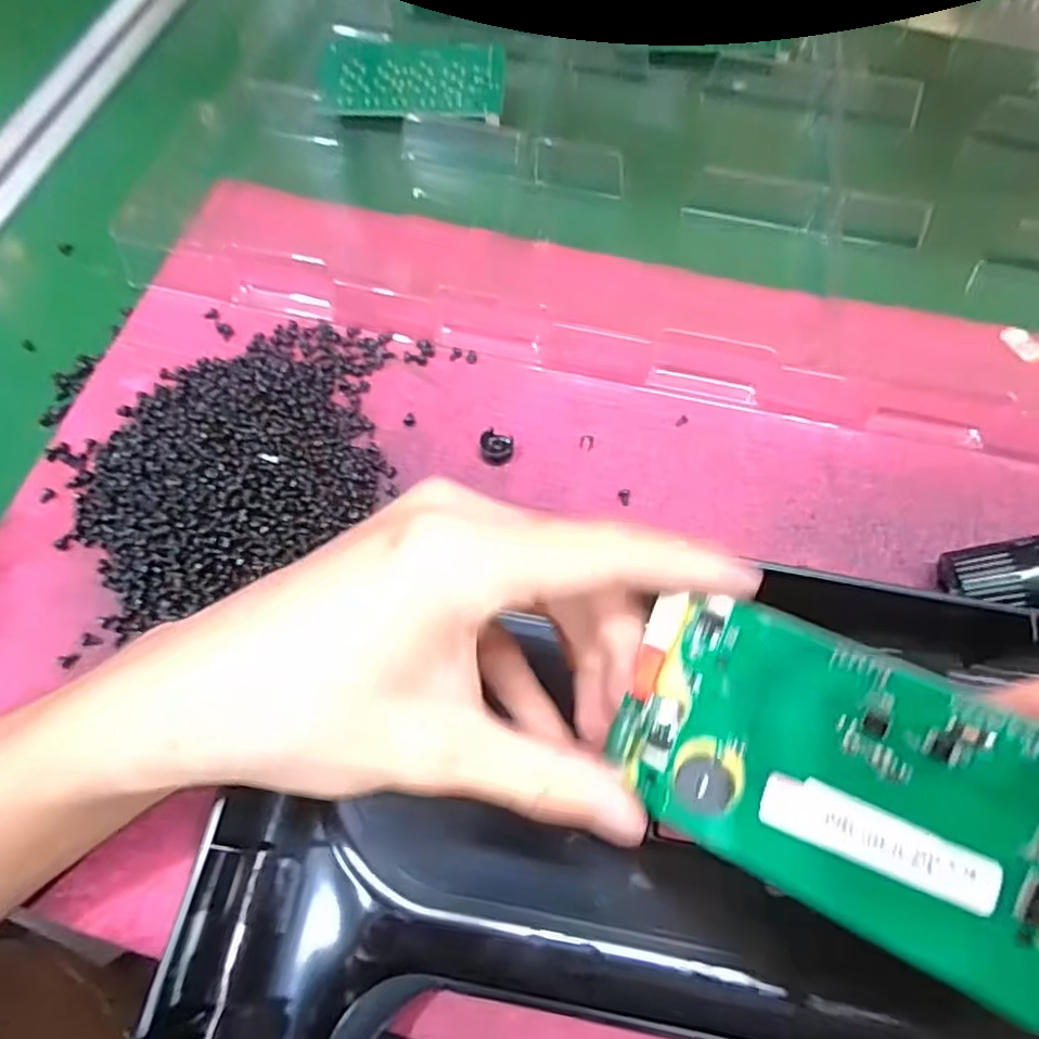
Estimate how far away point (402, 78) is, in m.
0.386
